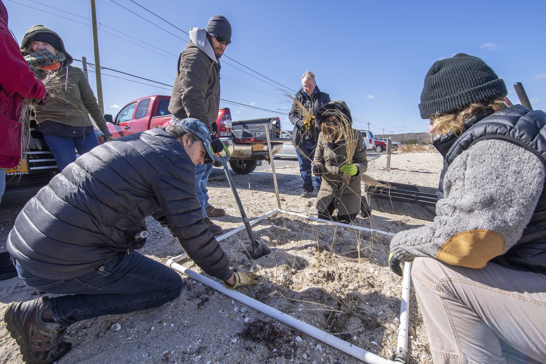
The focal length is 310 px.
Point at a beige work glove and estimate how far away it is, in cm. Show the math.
Location: (242, 279)
Edges: (224, 283), (257, 276)
Size in pixels = √((257 - 224)² + (283 - 276)²) = 34 px
True size ≈ 20.3 cm
Depth = focal length · true size / size in pixels = 310 · 20.3 / 34 = 185.1 cm
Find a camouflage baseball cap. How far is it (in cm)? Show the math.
Location: (199, 132)
Edges: (186, 118), (213, 162)
Size in pixels = √((213 - 186)² + (162 - 118)²) = 52 px
True size ≈ 27.6 cm
Depth = focal length · true size / size in pixels = 310 · 27.6 / 52 = 164.5 cm
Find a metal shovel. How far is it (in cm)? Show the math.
Location: (254, 245)
Edges: (221, 153), (260, 257)
Size in pixels = √((260 - 221)² + (257 - 153)²) = 111 px
True size ≈ 79.9 cm
Depth = focal length · true size / size in pixels = 310 · 79.9 / 111 = 223.1 cm
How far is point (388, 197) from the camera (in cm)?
331.5
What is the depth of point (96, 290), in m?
1.551
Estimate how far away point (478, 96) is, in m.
1.240
